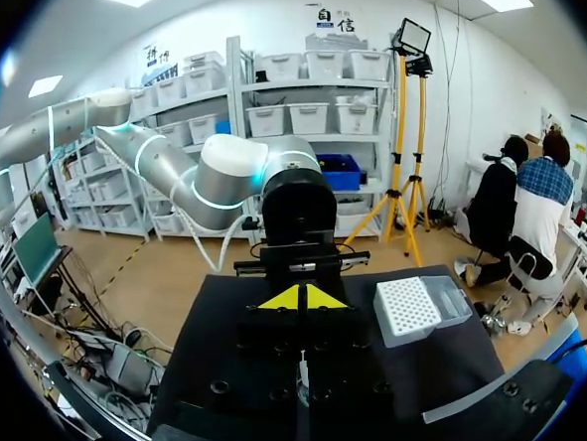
### The point at (442, 117) — depth? I need it in m.
1.60 m

### From where this photo was taken, how far away is the point at (384, 60)? I need it in m.
1.05 m

### Depth of the point at (440, 227) from the viewer? I need it in m.
1.91 m

### Can you see whether the point at (442, 190) or the point at (164, 365) is farther from the camera?
the point at (442, 190)

### Depth to the point at (226, 207), please. I need it in m.
0.33 m

### How far into the scene is the point at (372, 249), counting from the camera? I need it in m.
1.77 m

